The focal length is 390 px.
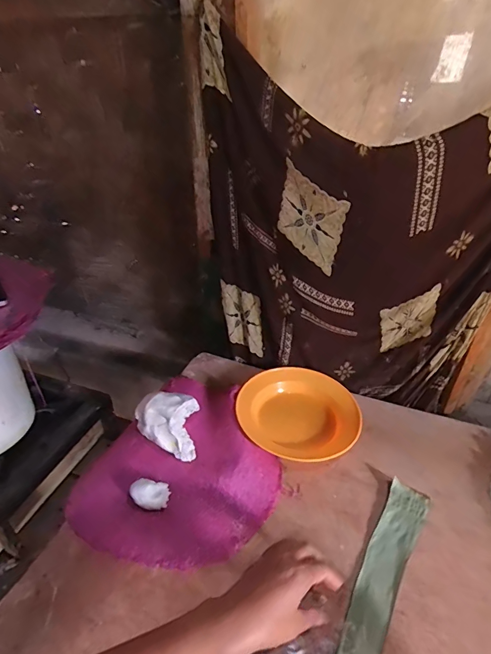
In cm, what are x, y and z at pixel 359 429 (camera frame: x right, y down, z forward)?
(20.3, 18.3, 70.0)

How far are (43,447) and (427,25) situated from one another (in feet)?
3.12

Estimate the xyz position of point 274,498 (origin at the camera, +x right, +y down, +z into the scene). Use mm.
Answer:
(44, 264, 604)

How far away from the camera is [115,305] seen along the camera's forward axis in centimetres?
118.8

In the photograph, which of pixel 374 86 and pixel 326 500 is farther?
pixel 374 86

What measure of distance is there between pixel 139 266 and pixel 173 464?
600 mm

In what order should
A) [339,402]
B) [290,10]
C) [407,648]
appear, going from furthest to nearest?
[339,402] > [290,10] > [407,648]

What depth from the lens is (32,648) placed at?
1.476ft

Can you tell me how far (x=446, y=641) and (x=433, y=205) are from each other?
56.7 centimetres

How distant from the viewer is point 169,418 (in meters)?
0.64

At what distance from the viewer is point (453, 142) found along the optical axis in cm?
53.4

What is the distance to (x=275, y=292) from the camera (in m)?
0.75

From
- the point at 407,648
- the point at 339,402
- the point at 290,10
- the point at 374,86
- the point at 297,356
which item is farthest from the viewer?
the point at 374,86

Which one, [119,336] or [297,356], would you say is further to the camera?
[119,336]

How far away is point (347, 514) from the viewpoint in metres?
0.59

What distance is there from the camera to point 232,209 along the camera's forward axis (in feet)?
2.30

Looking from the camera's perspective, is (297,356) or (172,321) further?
(172,321)

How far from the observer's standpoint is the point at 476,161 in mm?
536

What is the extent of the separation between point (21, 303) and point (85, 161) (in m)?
0.40

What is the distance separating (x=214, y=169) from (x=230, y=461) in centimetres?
49.4

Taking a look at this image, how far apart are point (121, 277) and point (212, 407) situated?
21.10 inches

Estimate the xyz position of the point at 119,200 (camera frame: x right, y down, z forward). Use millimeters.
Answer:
(-307, -308, 957)

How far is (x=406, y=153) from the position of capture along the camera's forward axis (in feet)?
1.85
